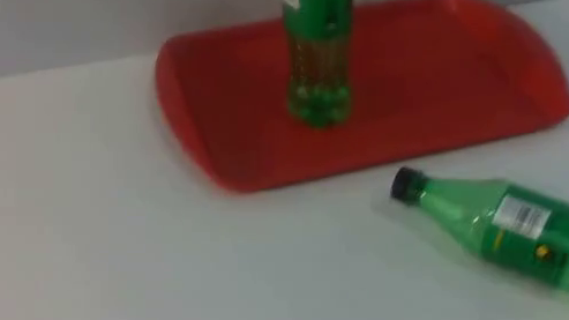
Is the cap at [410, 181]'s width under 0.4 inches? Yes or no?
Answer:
No.
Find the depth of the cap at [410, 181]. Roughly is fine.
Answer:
I'd say 22 inches.
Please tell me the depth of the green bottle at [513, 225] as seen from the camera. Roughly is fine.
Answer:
Maybe 20 inches.
